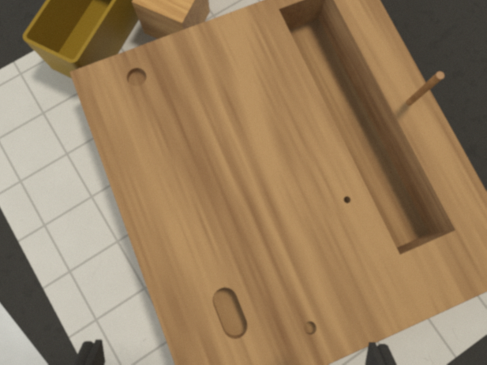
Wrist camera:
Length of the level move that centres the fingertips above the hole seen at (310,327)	4 cm
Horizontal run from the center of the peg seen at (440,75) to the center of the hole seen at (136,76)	17 cm
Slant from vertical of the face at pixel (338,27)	0°
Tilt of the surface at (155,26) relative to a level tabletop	90°
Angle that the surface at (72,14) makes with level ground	90°
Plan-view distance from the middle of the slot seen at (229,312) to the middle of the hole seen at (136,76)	15 cm
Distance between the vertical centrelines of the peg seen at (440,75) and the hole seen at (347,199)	7 cm
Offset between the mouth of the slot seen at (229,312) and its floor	1 cm
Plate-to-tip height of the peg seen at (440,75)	4 cm
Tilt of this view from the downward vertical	11°
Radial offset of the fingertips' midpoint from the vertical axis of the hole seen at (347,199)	9 cm
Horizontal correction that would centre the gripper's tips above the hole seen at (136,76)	15 cm
